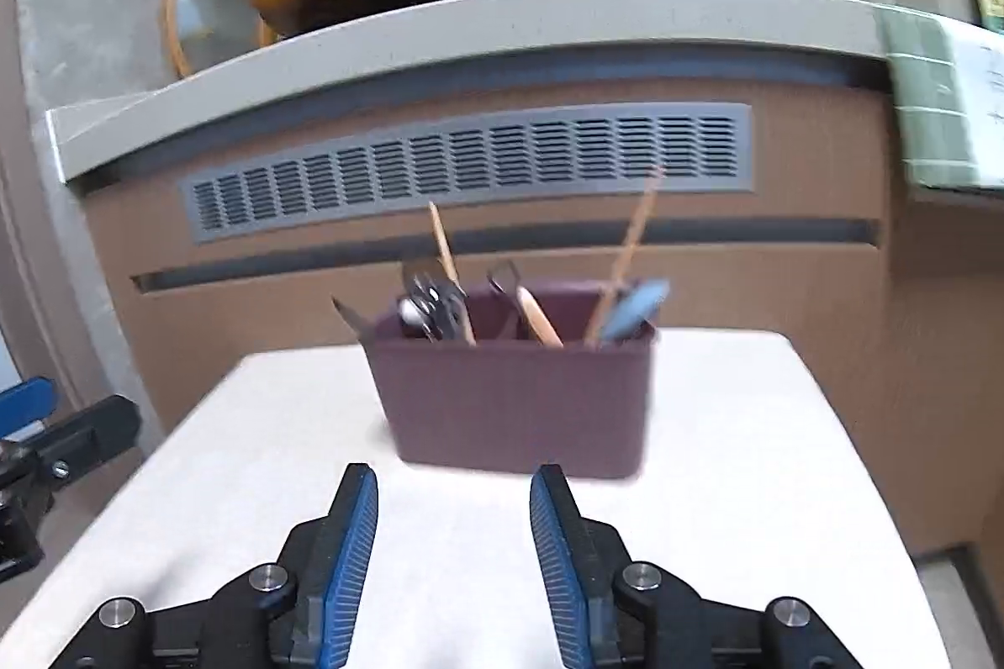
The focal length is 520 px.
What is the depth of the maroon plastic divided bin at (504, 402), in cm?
32.3
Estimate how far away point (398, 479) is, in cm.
35.9
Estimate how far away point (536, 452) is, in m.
0.326
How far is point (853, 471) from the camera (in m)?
0.268
